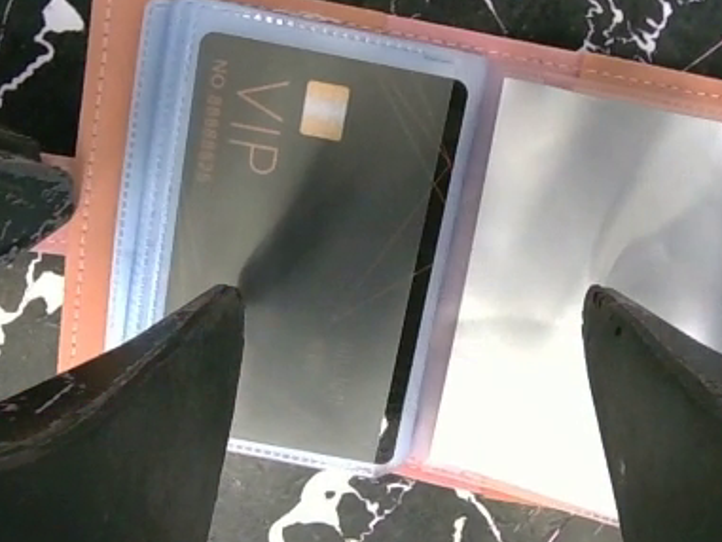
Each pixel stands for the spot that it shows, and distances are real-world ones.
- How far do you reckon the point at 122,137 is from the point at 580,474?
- 12.5 cm
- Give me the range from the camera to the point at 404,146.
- 15.1 cm
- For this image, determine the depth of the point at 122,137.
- 15.5 cm
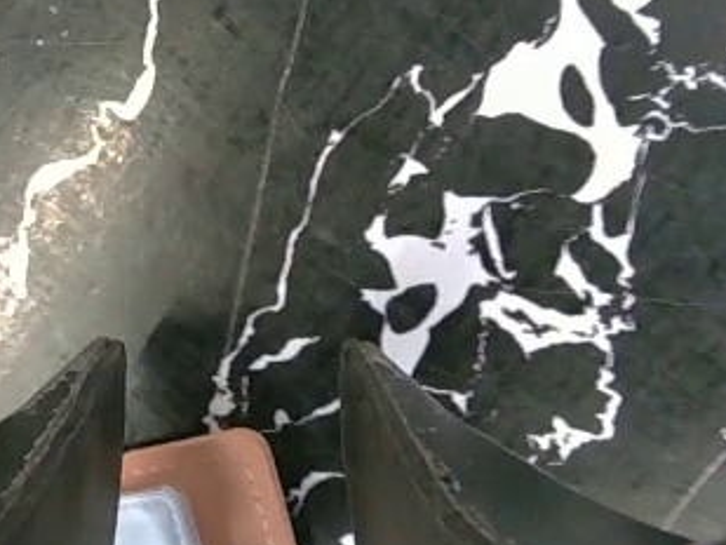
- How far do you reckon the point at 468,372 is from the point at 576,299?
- 2.1 cm
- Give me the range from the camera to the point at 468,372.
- 15.6 cm
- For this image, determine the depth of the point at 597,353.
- 15.5 cm
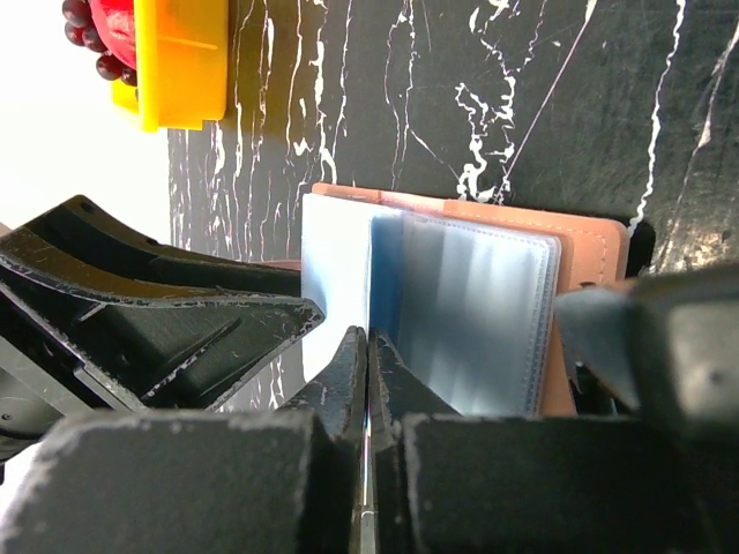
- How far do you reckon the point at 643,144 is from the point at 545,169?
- 2.5 cm
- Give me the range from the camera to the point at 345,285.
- 18.7 cm
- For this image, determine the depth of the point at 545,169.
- 12.0 cm
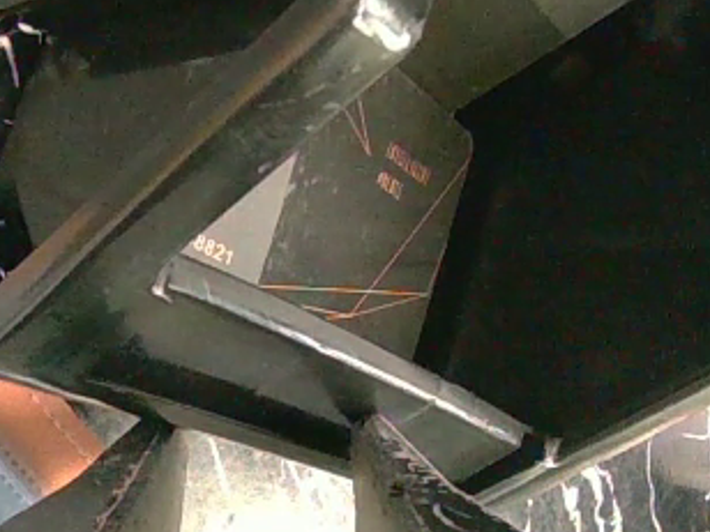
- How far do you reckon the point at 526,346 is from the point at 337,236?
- 4.2 cm
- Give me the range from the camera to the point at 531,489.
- 15.9 cm
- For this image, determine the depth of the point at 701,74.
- 17.6 cm
